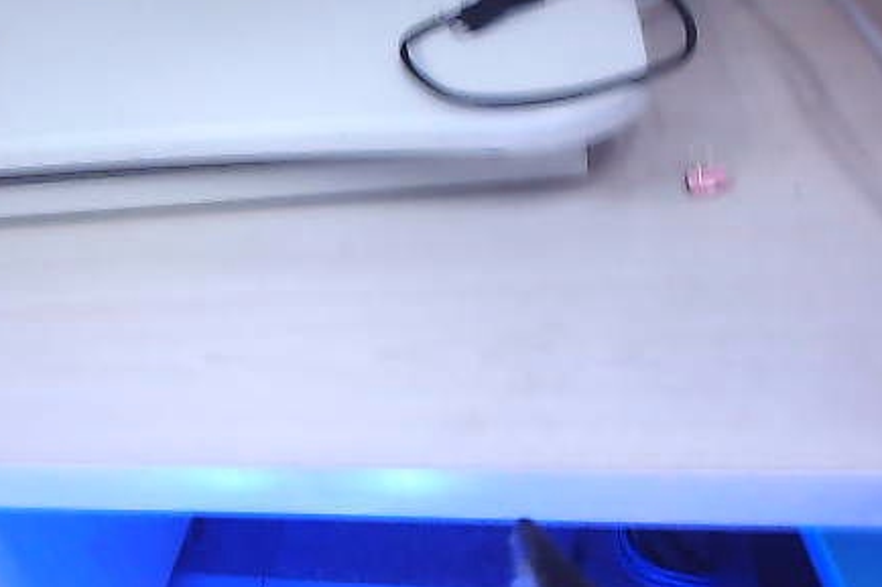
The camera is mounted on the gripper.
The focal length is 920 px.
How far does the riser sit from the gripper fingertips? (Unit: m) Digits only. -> 0.386
